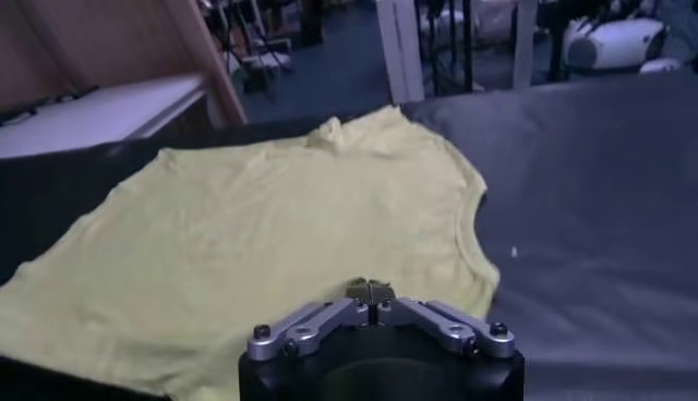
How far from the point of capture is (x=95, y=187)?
2.158ft

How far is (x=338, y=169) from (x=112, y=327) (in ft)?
1.070

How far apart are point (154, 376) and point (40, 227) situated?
45.0cm

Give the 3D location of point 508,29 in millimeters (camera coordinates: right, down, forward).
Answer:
(1451, -1618, 3266)

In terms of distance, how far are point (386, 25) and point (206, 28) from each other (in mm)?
563

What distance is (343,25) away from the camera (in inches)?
214.01

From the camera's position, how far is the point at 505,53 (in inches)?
117.78

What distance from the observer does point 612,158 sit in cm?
41.3

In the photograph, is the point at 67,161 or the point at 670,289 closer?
the point at 670,289

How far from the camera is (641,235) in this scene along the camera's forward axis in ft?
1.049

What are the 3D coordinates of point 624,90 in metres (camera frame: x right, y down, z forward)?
(0.404, -0.170, 0.525)

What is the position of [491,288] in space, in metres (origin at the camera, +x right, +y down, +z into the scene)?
(0.120, 0.070, 0.306)

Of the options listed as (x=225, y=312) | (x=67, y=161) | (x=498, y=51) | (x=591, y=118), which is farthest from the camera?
(x=498, y=51)

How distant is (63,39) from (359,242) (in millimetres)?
1767

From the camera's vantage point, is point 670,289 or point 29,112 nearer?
point 670,289

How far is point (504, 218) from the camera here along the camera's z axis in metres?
0.374

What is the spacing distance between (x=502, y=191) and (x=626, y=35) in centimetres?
251.8

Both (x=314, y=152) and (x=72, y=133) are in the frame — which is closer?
(x=314, y=152)

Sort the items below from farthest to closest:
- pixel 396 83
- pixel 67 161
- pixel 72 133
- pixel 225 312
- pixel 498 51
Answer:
pixel 498 51 > pixel 396 83 > pixel 72 133 > pixel 67 161 > pixel 225 312

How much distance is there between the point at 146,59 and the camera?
60.12 inches

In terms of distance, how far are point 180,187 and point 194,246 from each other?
176 mm

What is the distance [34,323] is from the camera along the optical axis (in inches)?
15.42

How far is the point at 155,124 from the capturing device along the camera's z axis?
1040 mm
